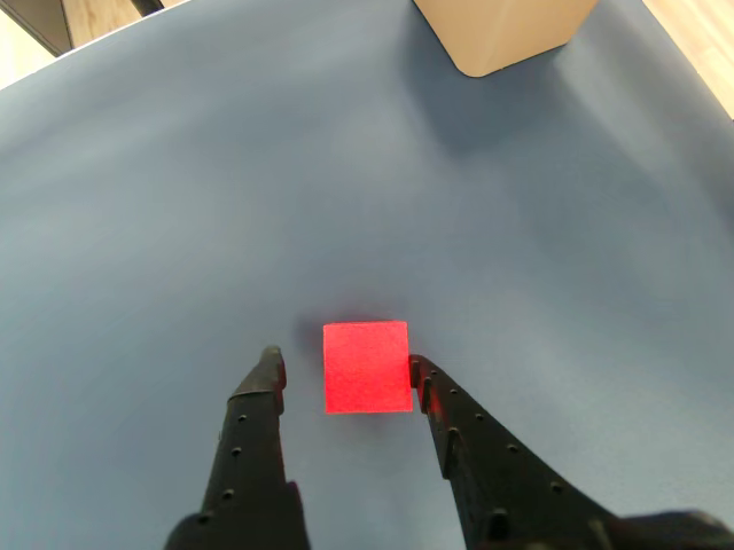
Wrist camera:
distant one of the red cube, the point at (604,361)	The point at (604,361).
